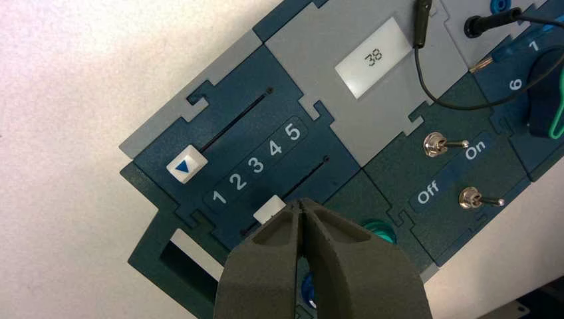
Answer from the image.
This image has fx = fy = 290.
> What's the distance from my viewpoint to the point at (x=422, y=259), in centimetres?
21.5
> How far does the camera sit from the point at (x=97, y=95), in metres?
0.227
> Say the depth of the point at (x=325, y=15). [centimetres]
16.7
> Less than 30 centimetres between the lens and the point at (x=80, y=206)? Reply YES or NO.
YES.
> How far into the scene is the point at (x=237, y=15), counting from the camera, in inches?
9.3
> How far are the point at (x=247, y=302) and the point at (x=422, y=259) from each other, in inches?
7.5
